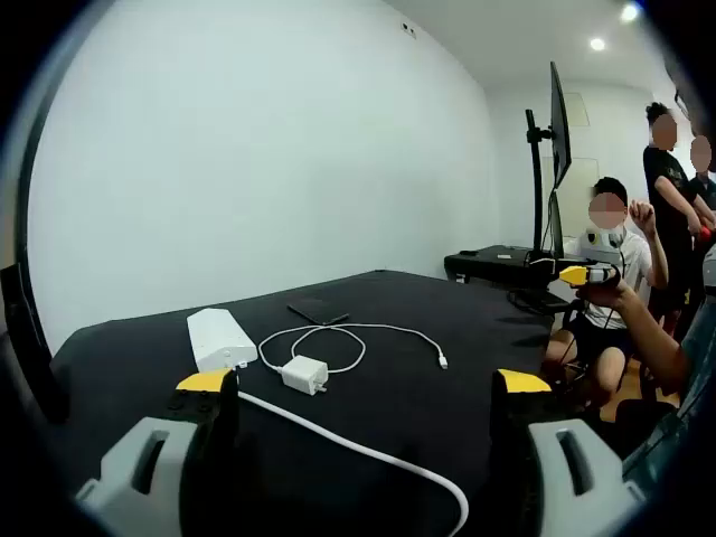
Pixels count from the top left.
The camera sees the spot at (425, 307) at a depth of 56.6 cm.
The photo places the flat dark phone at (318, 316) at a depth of 50.6 cm.
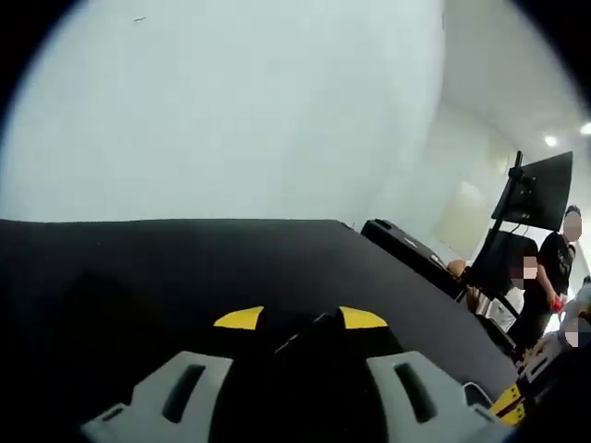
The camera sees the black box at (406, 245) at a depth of 95.5 cm.
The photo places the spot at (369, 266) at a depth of 32.2 cm.
